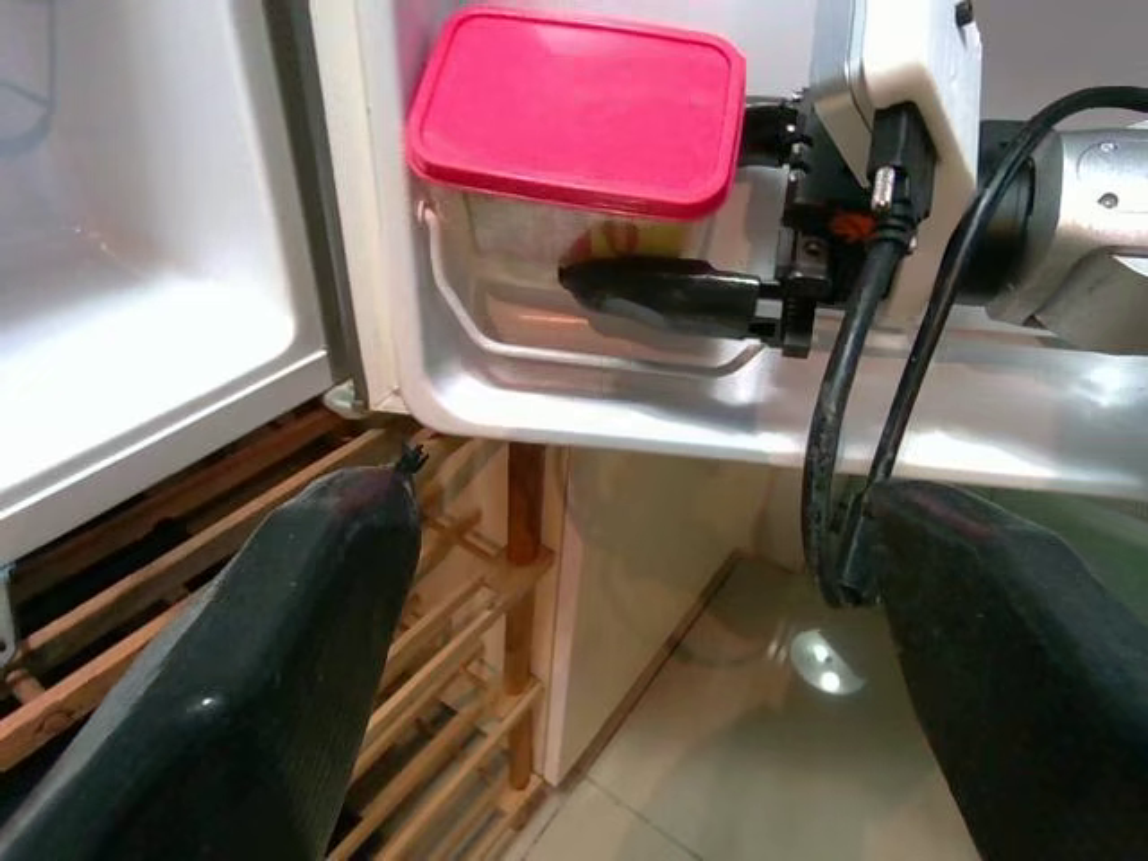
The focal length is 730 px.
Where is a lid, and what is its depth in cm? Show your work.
Pixel: (580, 112)
Endpoints: (418, 89), (739, 133)
Size in the image = √((739 − 418)² + (133 − 89)²) = 324 px
Real size ≈ 9.9 cm
Depth = focal length × real size ÷ size in the image = 730 × 9.9 ÷ 324 = 22.3 cm
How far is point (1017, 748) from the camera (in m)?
0.067
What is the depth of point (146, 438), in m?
0.323
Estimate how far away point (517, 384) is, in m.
0.290
